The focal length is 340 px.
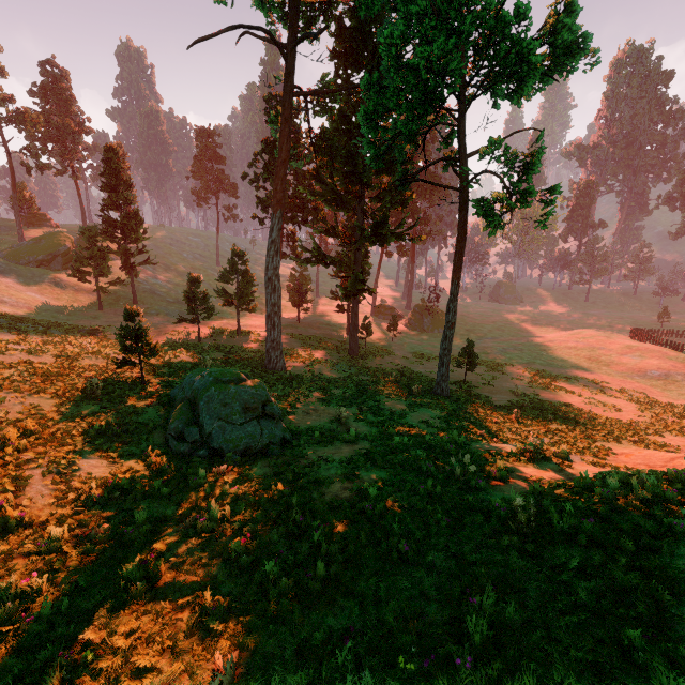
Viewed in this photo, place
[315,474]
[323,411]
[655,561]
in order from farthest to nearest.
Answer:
[323,411] → [315,474] → [655,561]

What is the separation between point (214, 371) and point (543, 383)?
92.8ft

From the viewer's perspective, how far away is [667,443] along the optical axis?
16.3 metres

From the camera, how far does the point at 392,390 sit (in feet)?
72.1

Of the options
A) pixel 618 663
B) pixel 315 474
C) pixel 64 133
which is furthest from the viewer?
pixel 64 133

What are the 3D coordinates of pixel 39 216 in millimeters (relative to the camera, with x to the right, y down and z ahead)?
(-46290, -19186, 52250)

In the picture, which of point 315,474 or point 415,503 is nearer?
point 415,503

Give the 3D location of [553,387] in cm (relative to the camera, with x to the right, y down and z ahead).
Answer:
(1776, 382, 2878)

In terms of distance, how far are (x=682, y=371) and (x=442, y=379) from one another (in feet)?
94.5

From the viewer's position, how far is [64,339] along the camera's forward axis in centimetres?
2534

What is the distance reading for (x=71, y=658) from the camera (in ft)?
13.5

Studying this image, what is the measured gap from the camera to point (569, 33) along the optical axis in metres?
14.1

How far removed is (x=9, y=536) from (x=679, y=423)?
30656 millimetres

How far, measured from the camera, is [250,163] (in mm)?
34344

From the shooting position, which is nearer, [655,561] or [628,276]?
[655,561]

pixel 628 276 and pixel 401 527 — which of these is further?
pixel 628 276

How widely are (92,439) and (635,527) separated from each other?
13.5 meters

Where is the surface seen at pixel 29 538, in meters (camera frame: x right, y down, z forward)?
(-5.69, 3.57, 6.22)

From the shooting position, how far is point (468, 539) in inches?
234

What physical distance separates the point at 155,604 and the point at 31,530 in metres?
3.40

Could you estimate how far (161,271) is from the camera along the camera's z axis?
55.2 metres

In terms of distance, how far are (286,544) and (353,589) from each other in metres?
1.62

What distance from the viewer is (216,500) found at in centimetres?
825
